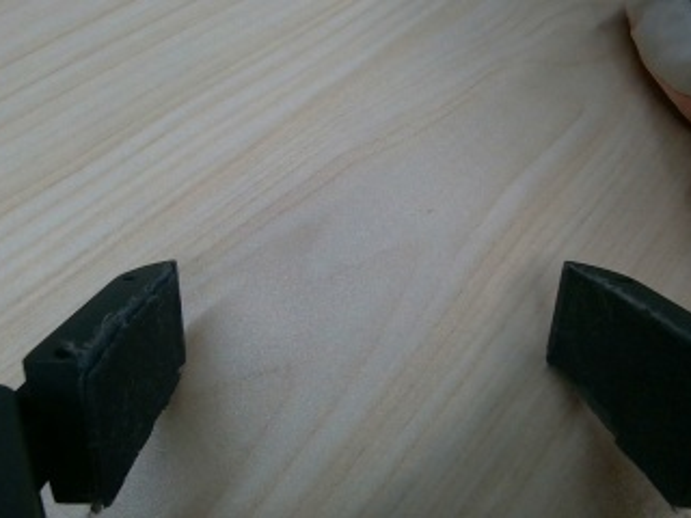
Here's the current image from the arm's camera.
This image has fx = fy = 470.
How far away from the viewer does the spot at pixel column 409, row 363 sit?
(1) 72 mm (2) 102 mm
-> (2) 102 mm
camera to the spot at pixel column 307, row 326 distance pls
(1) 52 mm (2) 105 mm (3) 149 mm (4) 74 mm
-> (2) 105 mm
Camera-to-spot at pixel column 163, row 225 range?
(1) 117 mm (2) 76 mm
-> (1) 117 mm
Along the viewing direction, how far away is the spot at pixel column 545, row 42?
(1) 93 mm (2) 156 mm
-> (2) 156 mm
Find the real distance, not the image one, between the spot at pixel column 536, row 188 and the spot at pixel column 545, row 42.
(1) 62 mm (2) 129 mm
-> (1) 62 mm
